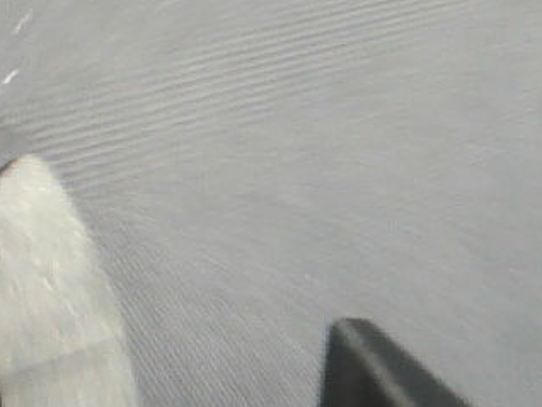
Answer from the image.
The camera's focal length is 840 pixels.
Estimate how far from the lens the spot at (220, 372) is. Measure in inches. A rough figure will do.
Approximately 9 inches.
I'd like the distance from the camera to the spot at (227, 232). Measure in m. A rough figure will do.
Maybe 0.24 meters.
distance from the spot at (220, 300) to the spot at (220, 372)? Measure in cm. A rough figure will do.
roughly 2 centimeters
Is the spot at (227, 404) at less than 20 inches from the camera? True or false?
True.
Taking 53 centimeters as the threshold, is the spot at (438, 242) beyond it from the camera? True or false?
False.
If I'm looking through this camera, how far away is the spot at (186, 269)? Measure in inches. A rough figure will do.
I'd say 9 inches.
